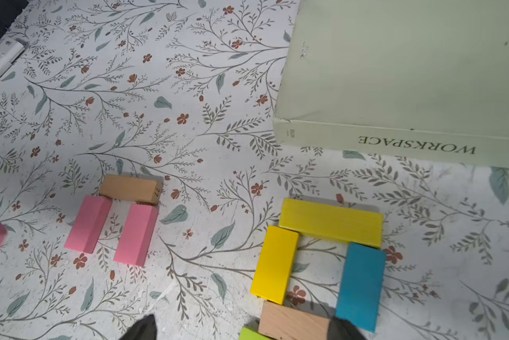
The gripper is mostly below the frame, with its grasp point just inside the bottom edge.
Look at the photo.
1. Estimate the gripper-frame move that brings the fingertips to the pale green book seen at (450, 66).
Right by 18.9 cm, up by 7.0 cm, forward by 20.2 cm.
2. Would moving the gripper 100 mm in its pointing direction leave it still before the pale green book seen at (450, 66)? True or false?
True.
